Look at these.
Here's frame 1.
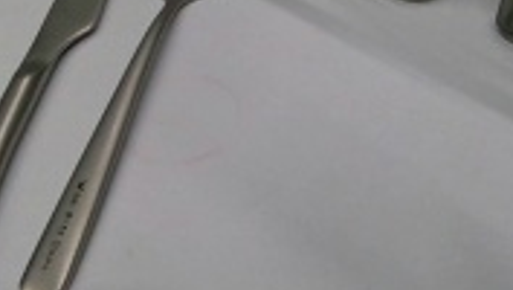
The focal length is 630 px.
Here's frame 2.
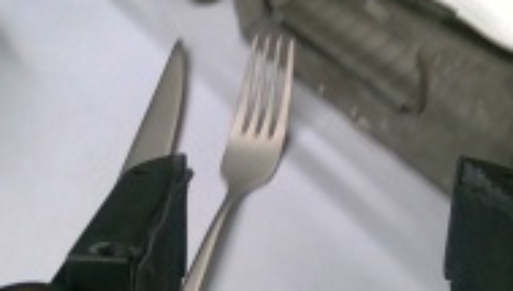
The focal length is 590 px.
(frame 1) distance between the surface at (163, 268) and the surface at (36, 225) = 42 millimetres
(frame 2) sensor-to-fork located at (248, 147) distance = 242 millimetres
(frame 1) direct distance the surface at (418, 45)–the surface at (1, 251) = 148 millimetres
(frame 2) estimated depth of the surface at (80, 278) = 69 millimetres
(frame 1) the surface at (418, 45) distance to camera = 217 millimetres
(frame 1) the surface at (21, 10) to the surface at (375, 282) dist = 180 millimetres
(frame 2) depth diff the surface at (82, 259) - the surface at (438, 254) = -134 millimetres
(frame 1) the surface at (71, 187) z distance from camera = 185 millimetres
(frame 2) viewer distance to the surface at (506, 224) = 83 millimetres
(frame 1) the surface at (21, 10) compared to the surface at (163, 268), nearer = the surface at (163, 268)
